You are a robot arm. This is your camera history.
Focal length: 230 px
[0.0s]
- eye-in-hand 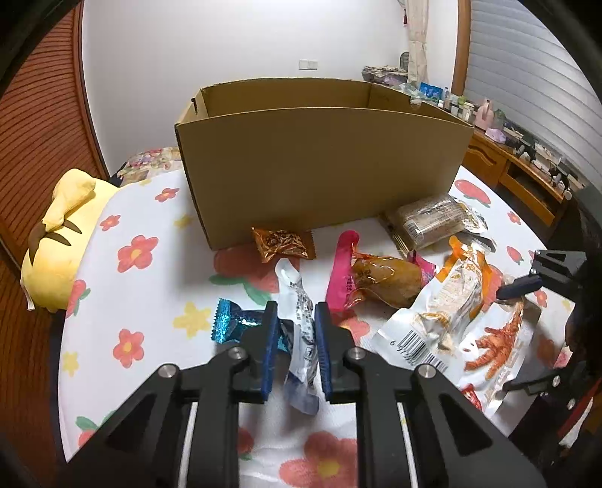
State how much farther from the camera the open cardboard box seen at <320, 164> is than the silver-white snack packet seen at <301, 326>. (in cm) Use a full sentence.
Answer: The open cardboard box seen at <320, 164> is farther from the camera than the silver-white snack packet seen at <301, 326> by 7.1cm.
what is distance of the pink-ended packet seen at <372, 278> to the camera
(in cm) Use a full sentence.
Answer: The estimated depth of the pink-ended packet seen at <372, 278> from the camera is 15.1cm.
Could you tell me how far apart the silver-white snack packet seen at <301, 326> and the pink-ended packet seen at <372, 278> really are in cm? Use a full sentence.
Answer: The direct distance between the silver-white snack packet seen at <301, 326> and the pink-ended packet seen at <372, 278> works out to 7.2cm.
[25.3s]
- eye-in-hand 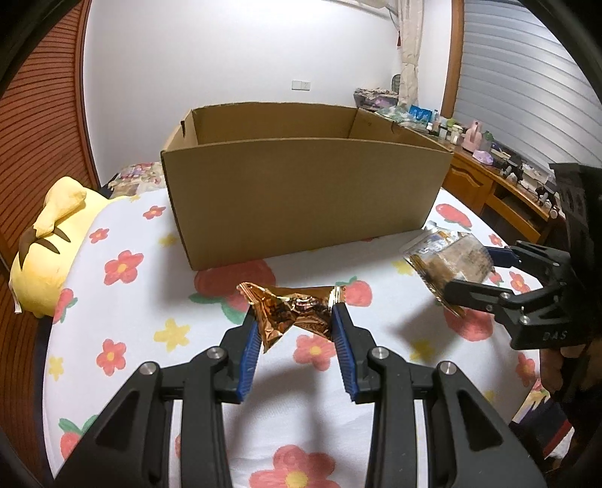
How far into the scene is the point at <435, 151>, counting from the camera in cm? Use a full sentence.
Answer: The distance from the camera to the point at <435, 151> is 20.1cm.
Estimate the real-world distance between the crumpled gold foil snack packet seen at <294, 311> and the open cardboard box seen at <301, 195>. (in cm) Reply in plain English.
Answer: Straight-line distance, the crumpled gold foil snack packet seen at <294, 311> to the open cardboard box seen at <301, 195>: 10.9cm.
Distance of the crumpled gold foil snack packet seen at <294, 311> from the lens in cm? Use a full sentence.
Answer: Relative to the camera, the crumpled gold foil snack packet seen at <294, 311> sits at a depth of 11.2cm.
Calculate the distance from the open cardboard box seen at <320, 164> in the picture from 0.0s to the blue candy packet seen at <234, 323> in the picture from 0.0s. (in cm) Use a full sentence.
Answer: The real-world distance between the open cardboard box seen at <320, 164> in the picture from 0.0s and the blue candy packet seen at <234, 323> in the picture from 0.0s is approximately 13.1cm.
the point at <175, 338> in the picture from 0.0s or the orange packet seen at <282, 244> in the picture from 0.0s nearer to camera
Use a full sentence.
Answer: Between the point at <175, 338> in the picture from 0.0s and the orange packet seen at <282, 244> in the picture from 0.0s, the one closer to the camera is the point at <175, 338> in the picture from 0.0s.
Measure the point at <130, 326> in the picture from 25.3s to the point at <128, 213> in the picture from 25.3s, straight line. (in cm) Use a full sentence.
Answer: Between the point at <130, 326> in the picture from 25.3s and the point at <128, 213> in the picture from 25.3s, the distance is 20.1cm.
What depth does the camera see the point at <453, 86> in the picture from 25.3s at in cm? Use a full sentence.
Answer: As far as I can tell, the point at <453, 86> in the picture from 25.3s is 120.5cm from the camera.
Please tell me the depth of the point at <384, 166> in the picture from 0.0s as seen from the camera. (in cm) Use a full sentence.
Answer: In camera coordinates, the point at <384, 166> in the picture from 0.0s has a depth of 19.2cm.
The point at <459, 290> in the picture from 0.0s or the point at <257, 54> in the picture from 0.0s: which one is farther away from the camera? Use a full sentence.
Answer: Of the point at <459, 290> in the picture from 0.0s and the point at <257, 54> in the picture from 0.0s, the one farther from the camera is the point at <257, 54> in the picture from 0.0s.
